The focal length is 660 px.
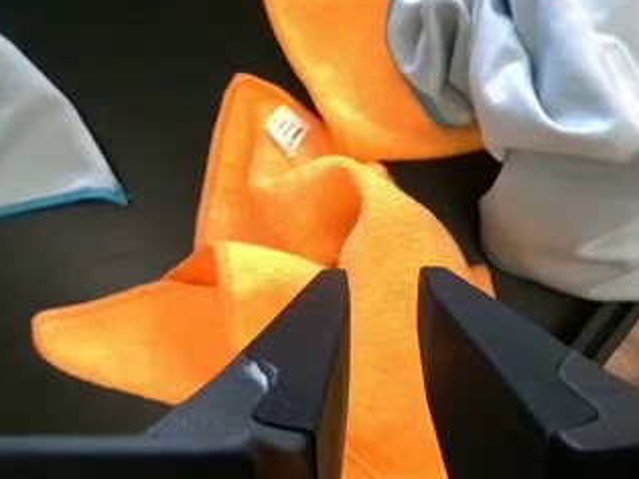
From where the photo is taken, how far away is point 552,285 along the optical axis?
0.318m

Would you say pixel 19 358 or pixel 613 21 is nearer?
pixel 613 21

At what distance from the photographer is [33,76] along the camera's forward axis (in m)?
0.327

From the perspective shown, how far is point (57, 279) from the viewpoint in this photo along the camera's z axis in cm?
33.6

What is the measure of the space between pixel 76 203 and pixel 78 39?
0.283 ft

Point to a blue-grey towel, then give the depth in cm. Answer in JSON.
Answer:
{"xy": [603, 74], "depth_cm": 25.4}

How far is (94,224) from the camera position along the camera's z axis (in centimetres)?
33.8

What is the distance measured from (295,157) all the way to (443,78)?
3.25 inches

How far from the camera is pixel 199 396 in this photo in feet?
0.215

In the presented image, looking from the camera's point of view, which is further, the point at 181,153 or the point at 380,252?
the point at 181,153

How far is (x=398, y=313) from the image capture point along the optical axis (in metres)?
0.289

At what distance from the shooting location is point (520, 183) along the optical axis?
293 millimetres

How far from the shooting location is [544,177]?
0.925 ft

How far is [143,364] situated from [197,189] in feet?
0.295

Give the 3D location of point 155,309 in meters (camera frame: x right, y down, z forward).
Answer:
(-0.081, 0.034, 0.330)

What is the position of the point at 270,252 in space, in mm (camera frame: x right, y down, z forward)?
(-22, 5, 297)

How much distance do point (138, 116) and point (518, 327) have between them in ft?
0.964

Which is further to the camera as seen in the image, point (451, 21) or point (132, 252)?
point (132, 252)
